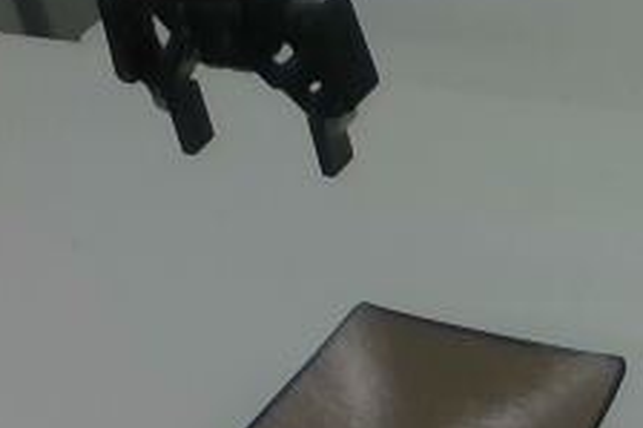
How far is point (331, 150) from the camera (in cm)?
89.4
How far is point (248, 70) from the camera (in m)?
0.882
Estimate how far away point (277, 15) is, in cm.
85.2
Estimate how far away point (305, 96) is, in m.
0.871
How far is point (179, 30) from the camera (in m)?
0.875
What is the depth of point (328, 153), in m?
0.892
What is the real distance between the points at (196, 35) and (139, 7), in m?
0.044
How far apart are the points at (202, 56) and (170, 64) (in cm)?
1.9
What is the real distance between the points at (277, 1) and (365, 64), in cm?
5.4
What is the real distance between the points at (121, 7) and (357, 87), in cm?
13.5
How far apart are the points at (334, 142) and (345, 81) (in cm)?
4.5
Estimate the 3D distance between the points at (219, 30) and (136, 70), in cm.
8.3
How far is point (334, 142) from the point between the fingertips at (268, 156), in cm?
5.7
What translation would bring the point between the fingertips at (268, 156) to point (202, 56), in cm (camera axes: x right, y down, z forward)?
-2.9, -5.1, -3.9
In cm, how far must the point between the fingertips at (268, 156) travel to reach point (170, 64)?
7.4
